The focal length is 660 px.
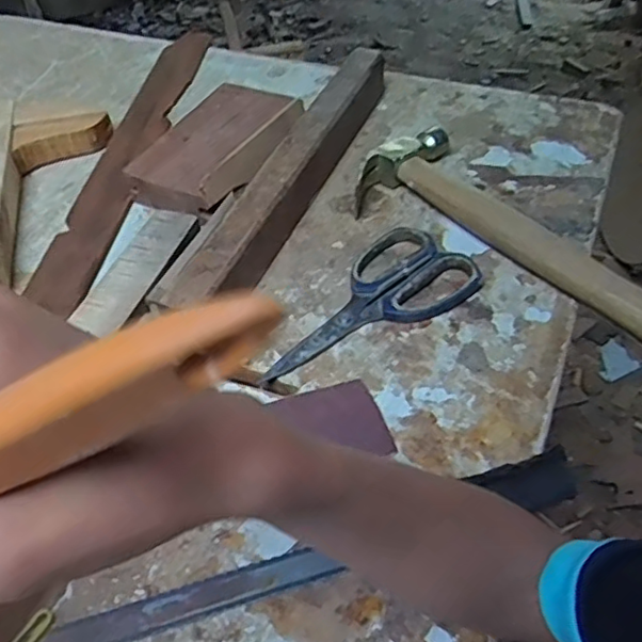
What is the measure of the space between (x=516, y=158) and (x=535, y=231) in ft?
0.430

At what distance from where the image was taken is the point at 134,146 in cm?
66.8

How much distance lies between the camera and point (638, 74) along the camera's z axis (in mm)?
2357

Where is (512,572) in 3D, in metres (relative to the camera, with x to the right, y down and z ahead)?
(0.082, 0.108, 0.283)

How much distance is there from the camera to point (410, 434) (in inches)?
16.84

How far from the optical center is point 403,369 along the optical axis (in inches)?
18.31

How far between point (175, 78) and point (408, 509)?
651 mm

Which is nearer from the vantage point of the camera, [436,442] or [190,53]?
[436,442]

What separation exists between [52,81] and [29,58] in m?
0.076

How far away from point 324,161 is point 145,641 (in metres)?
0.415

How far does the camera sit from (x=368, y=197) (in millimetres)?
605

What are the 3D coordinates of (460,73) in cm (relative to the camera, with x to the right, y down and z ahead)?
(50.0, -89.3, 243.0)

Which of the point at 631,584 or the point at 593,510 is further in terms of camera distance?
the point at 593,510

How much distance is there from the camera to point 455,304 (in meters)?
0.502

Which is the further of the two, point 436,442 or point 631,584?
point 436,442

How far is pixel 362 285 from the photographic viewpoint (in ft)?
1.676

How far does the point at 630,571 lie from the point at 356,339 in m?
0.251

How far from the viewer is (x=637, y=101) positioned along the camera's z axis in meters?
2.092

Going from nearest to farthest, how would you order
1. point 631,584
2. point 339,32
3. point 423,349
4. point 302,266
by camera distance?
point 631,584 < point 423,349 < point 302,266 < point 339,32

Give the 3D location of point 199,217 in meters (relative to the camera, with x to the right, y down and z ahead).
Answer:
(-0.104, -0.089, 0.572)

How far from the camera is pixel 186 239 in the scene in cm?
54.6

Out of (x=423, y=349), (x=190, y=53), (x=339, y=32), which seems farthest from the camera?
(x=339, y=32)

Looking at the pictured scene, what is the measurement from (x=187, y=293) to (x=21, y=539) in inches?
12.94
